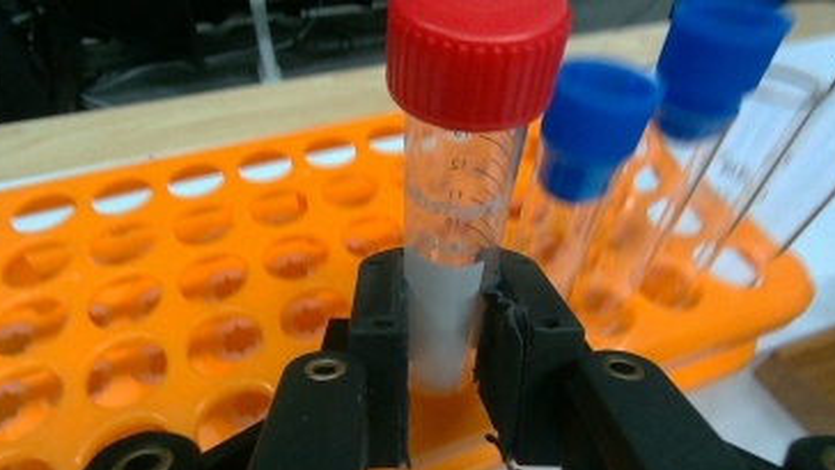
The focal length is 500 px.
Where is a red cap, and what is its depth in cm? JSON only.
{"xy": [473, 49], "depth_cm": 4.5}
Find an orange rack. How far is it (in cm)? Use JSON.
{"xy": [131, 287], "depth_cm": 13.3}
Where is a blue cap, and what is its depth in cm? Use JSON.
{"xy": [597, 115], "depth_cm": 7.1}
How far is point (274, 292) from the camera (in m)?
0.130
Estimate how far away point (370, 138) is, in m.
0.180
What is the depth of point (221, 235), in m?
0.146
